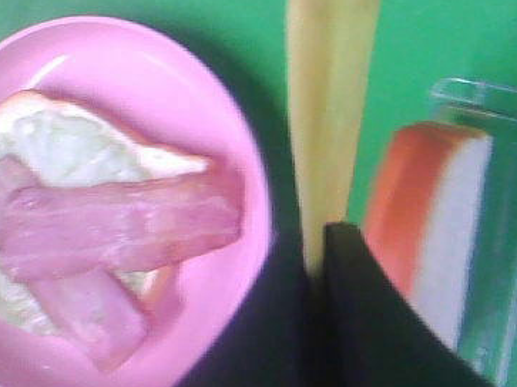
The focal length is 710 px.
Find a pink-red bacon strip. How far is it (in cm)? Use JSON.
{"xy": [158, 222], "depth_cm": 35.7}
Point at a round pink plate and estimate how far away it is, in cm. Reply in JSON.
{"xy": [111, 63], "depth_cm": 39.9}
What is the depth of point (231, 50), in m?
0.39
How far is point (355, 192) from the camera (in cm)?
36.6
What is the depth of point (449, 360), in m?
0.08
